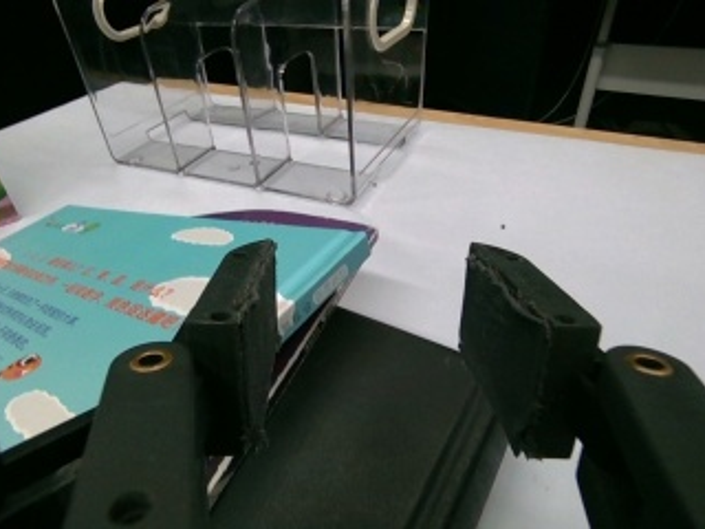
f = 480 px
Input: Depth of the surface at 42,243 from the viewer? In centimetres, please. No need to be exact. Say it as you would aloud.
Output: Twenty-eight centimetres.
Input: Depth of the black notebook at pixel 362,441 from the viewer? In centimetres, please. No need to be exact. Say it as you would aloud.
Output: Fifteen centimetres.
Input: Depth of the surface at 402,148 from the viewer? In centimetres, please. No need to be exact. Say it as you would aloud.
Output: Forty centimetres.
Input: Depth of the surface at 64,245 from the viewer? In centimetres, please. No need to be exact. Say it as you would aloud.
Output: Twenty-six centimetres.
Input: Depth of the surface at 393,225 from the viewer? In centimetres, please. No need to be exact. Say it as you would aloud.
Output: Thirty-one centimetres.
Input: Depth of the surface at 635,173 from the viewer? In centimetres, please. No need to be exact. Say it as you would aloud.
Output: Thirty-five centimetres.
